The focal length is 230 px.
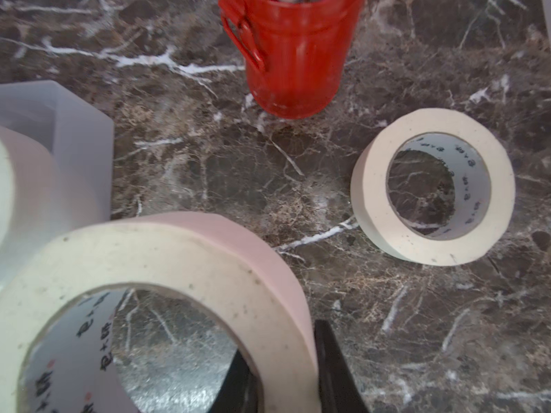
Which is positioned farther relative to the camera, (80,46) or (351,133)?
(80,46)

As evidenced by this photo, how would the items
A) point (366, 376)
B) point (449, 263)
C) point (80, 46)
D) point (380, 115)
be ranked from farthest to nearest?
1. point (80, 46)
2. point (380, 115)
3. point (366, 376)
4. point (449, 263)

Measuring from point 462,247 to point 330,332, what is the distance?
0.160 metres

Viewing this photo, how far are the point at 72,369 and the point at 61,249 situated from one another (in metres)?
0.049

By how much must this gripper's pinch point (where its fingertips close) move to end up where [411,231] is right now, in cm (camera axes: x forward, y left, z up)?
(8.2, -10.3, 3.3)

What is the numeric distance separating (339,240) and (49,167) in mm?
237

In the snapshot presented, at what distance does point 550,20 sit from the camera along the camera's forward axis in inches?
8.93

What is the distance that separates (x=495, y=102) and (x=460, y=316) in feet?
0.630

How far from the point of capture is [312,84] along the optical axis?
0.181m

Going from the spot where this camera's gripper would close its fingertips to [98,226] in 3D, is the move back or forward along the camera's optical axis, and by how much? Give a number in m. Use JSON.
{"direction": "back", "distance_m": 0.028}

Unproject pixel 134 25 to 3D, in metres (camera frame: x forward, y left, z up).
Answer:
(0.244, 0.147, 0.177)

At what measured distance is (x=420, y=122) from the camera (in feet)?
0.607

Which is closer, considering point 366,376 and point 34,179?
point 34,179

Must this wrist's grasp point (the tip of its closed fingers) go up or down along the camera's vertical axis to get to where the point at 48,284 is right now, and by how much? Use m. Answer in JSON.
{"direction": "up", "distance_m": 0.029}

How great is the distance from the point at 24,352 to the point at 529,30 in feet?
1.376

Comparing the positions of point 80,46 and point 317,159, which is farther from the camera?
point 80,46

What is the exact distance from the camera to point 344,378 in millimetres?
61

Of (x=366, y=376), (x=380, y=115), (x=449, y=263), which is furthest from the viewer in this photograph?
(x=380, y=115)

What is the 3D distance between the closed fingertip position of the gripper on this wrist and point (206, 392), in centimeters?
16.5

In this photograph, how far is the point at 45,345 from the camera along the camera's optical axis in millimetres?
75

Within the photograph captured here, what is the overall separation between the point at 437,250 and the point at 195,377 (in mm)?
228

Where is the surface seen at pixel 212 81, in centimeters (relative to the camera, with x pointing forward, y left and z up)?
(23.4, 6.3, 11.7)

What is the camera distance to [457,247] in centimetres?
17.5

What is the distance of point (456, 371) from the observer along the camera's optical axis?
0.200 metres

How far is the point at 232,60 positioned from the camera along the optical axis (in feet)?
0.773

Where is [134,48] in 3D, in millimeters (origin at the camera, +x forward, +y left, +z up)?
(242, 146, 153)

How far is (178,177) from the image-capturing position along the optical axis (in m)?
0.226
